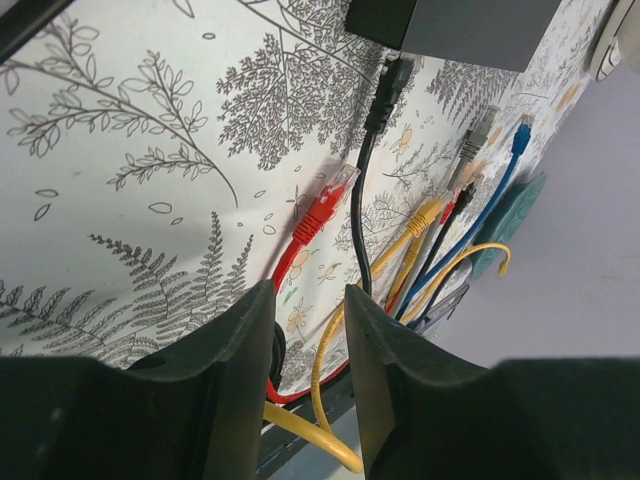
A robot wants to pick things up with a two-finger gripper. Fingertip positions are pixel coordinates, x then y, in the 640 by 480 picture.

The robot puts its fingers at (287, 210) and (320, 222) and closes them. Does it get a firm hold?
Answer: Yes

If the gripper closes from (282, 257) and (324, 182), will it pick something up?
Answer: No

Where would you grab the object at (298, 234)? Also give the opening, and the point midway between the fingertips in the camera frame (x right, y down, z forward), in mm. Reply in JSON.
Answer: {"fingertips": [[271, 207], [327, 230]], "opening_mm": 55, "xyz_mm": [-4, -11, 188]}

